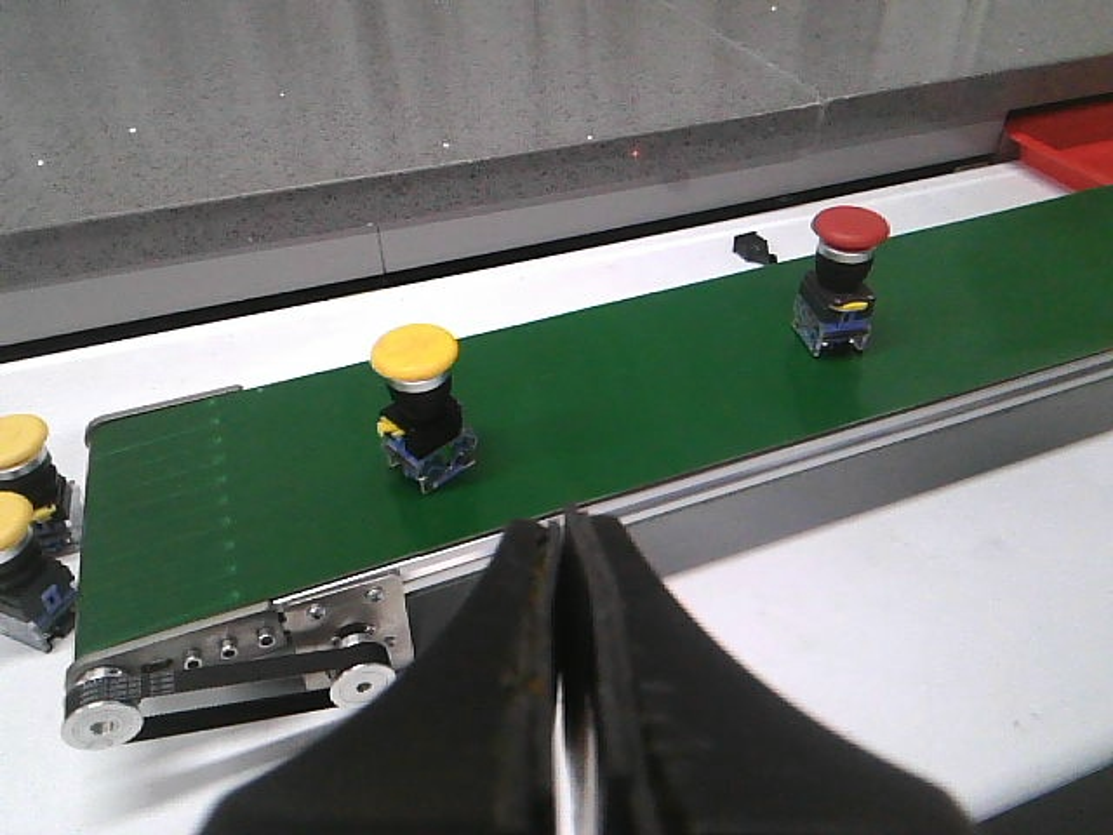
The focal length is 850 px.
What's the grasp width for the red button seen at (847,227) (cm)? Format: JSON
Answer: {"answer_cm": 3.7}
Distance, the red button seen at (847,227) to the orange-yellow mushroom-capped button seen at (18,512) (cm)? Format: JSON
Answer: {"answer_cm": 41.9}
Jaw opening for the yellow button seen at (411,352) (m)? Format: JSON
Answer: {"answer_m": 0.037}
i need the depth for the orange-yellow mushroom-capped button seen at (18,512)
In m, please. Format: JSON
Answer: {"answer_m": 0.393}
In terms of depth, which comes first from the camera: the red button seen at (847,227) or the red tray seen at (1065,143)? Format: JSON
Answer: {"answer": "red button"}
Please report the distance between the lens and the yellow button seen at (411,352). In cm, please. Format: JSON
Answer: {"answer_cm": 37.3}
